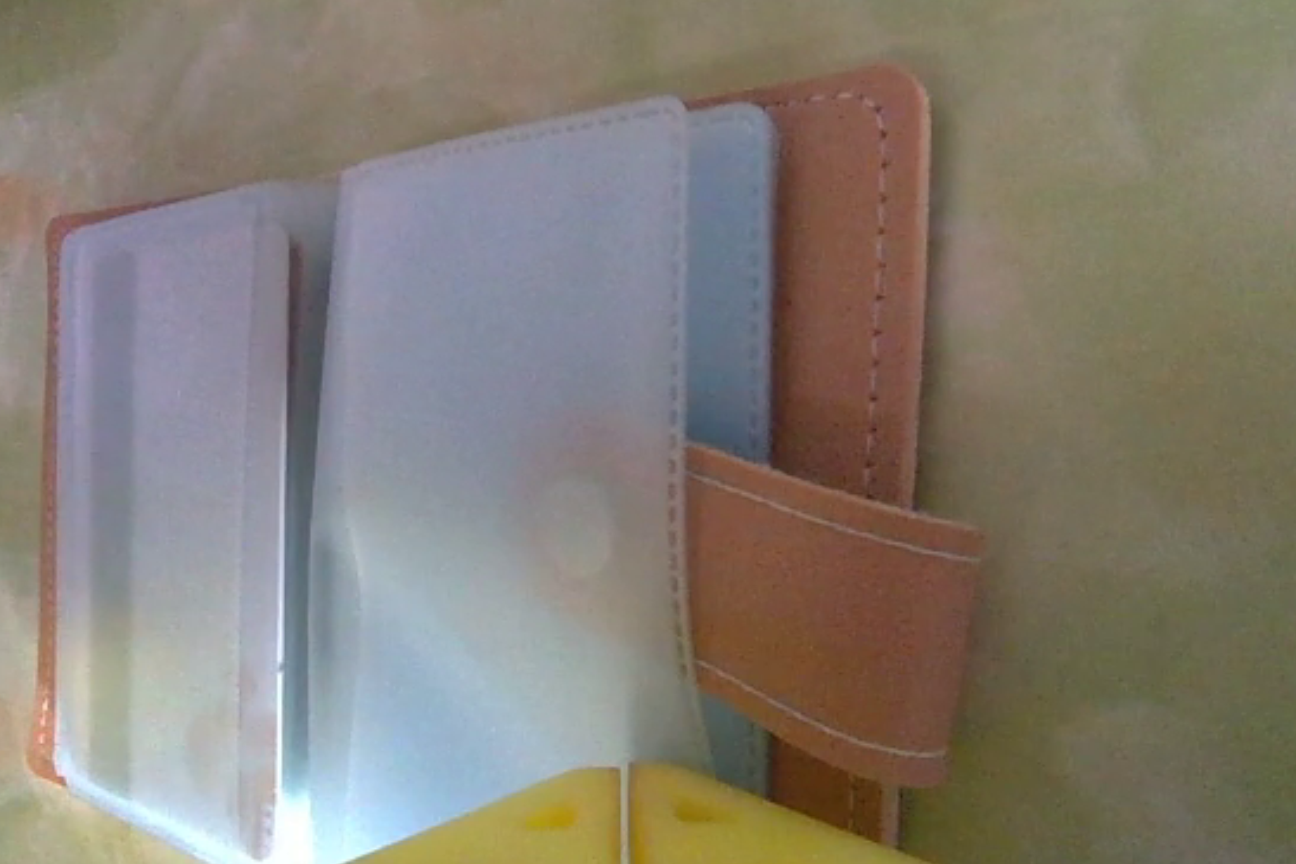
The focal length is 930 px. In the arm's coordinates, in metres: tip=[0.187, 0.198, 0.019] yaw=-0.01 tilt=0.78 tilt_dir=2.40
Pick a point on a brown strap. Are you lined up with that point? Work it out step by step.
Brown strap: pixel (828, 614)
Where the gripper would land, going straight down: (672, 787)
Offset right in the picture ≈ 0.025 m
Offset up in the picture ≈ 0.021 m
Picture right, in the arm's axes = (cos(yaw), sin(yaw)) = (cos(-0.01), sin(-0.01)) = (1.000, -0.010)
Picture up, in the arm's axes = (-sin(yaw), cos(yaw)) = (0.010, 1.000)
Move = offset right × picture right + offset up × picture up = 0.025 × (1.000, -0.010) + 0.021 × (0.010, 1.000) = (0.025, 0.021) m
Target = tip + move = (0.187, 0.198) + (0.025, 0.021) = (0.212, 0.219) m
Length of the move = √(0.025² + 0.021²) = 0.033 m
Lined up (within 0.02 m)? 0.033 ≥ 0.02, so no
